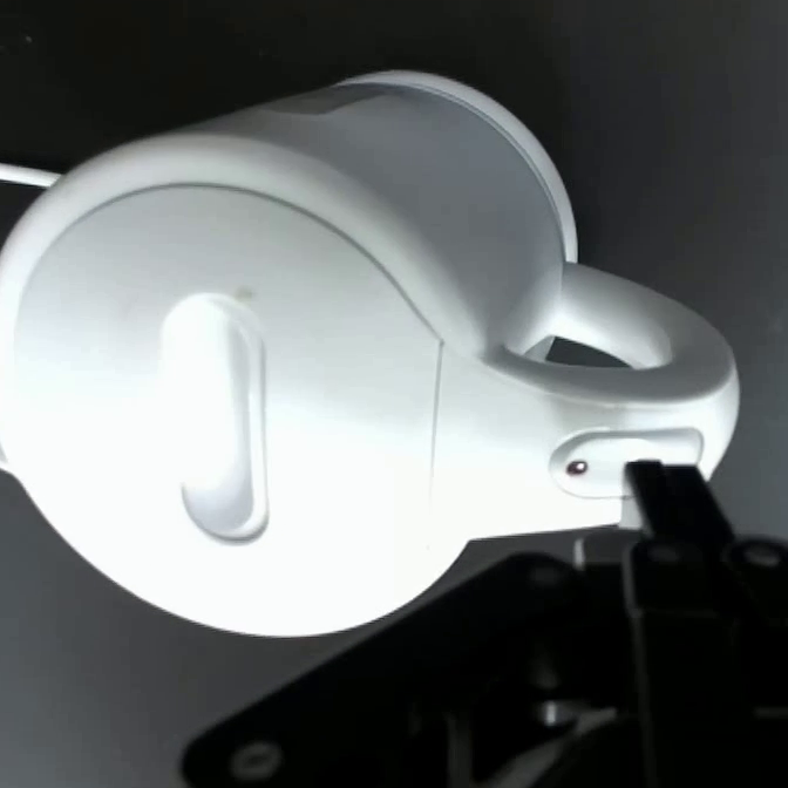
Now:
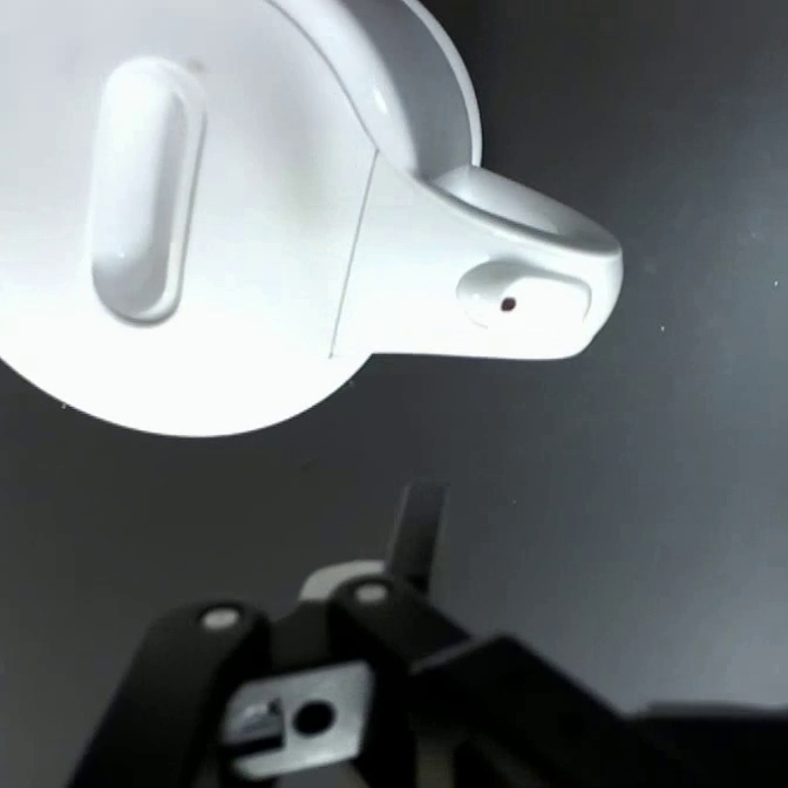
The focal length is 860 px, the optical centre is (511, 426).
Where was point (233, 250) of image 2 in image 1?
[313, 462]
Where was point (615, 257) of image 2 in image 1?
[726, 385]
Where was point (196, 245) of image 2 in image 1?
[276, 462]
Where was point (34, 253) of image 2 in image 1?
[127, 488]
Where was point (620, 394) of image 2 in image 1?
[762, 461]
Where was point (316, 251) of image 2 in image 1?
[395, 451]
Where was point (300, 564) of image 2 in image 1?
hidden
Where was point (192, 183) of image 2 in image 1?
[262, 405]
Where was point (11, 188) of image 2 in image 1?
[95, 432]
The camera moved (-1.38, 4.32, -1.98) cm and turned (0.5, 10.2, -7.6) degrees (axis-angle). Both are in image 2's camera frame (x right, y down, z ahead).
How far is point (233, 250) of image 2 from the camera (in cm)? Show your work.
Same point in image 1: (313, 462)
Lens distortion: small
With the camera's turn undone = (313, 462) rotated by (-0.5, -10.2, 7.6) degrees = (140, 433)
Disparity in y = 433 - 250 = 183 px
Pixels from centre = 433 - 426 = 7 px
Depth = (focal length * move down - pixels from centre * move ahead) / disparity = (860 * 4.32 - 7 * (-1.98)) / 183 = (3715.2 - (-13.86)) / 183 = 3729.06 / 183 = 20.4 cm
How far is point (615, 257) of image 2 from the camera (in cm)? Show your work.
Same point in image 1: (726, 385)
Lens distortion: small
With the camera's turn undone = (726, 385) rotated by (-0.5, -10.2, 7.6) degrees = (572, 412)
Disparity in y = 412 - 257 = 155 px
Pixels from centre = 412 - 426 = -14 px
Depth = (focal length * move down - pixels from centre * move ahead) / disparity = (860 * 4.32 - (-14) * (-1.98)) / 155 = (3715.2 - 27.72) / 155 = 3687.48 / 155 = 23.8 cm
